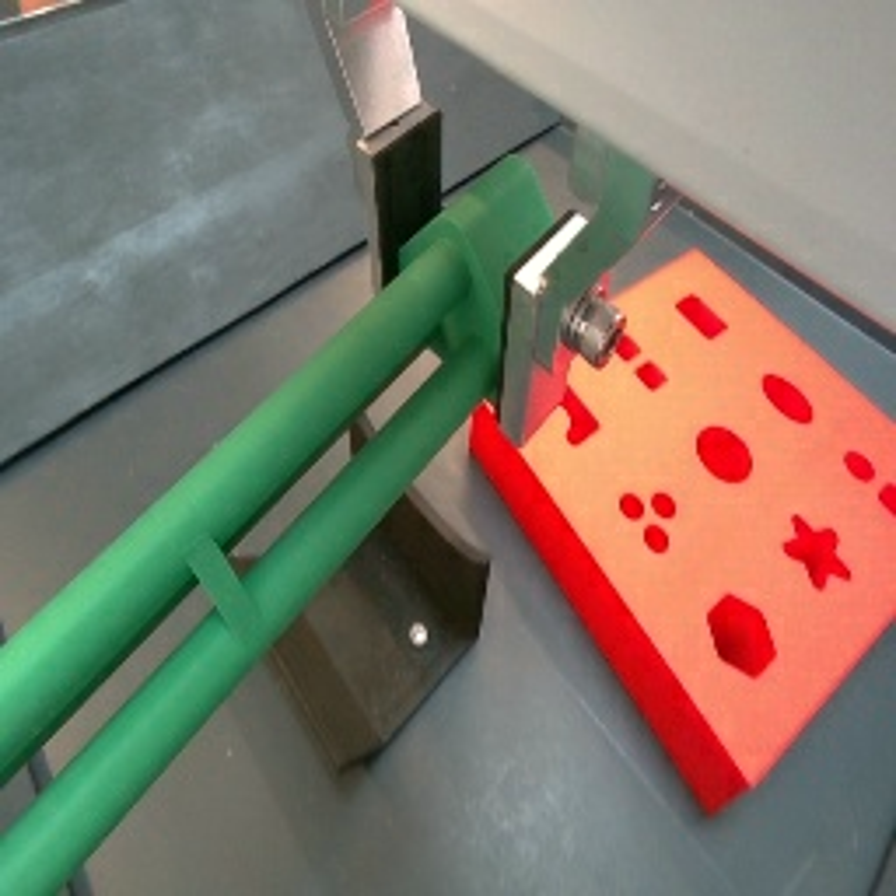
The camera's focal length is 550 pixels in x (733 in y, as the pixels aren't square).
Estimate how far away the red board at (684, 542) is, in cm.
35.9
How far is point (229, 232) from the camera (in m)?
0.46
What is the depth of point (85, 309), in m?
0.41
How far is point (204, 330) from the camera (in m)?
0.45
